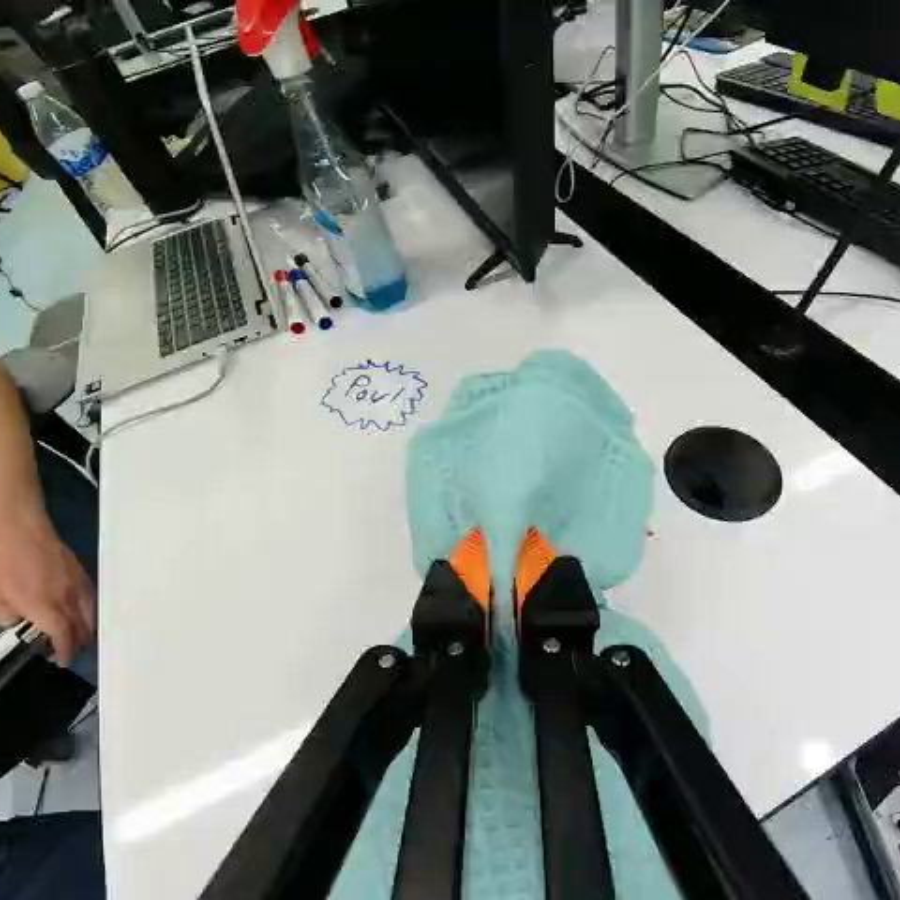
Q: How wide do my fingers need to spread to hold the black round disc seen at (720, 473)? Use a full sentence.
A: To grasp the black round disc seen at (720, 473), the gripper must open about 9.0 cm.
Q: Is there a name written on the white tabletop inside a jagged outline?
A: Yes, a name is written inside a jagged outline on the tabletop.
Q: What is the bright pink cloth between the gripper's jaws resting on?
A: The cloth is teal, not pink; it's on a white table.
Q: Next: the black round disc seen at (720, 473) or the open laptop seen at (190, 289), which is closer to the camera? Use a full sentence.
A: Between the black round disc seen at (720, 473) and the open laptop seen at (190, 289), the one closer to the camera is the black round disc.
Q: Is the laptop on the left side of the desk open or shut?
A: The laptop is open.
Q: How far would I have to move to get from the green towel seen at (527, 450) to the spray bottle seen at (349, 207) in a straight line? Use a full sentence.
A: In the real scene, the green towel seen at (527, 450) and the spray bottle seen at (349, 207) are separated by 37.2 cm, point to point.
